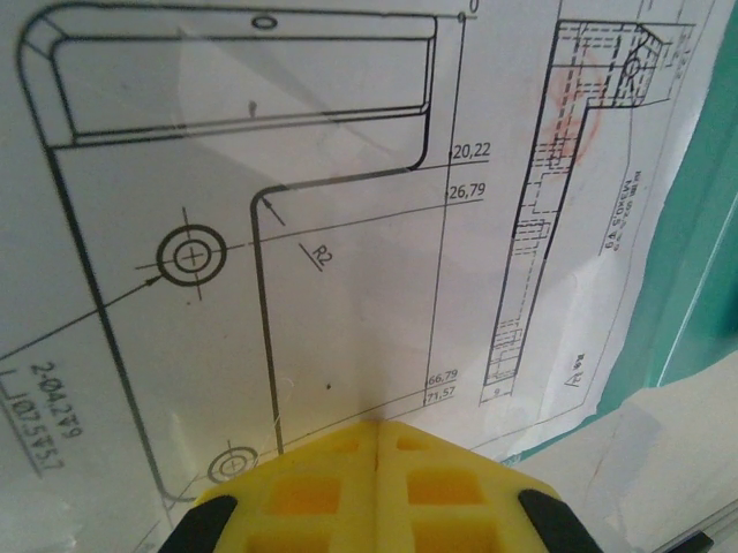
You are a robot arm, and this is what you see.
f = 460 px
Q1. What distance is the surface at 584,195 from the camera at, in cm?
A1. It's 8.9 centimeters away.

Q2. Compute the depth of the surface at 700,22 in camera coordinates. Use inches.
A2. Around 3.3 inches.

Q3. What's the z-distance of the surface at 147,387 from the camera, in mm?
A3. Its depth is about 64 millimeters.

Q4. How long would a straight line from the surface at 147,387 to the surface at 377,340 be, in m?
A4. 0.037 meters or so.

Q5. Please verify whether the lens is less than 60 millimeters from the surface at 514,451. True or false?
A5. false

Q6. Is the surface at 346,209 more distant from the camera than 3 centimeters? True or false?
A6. true

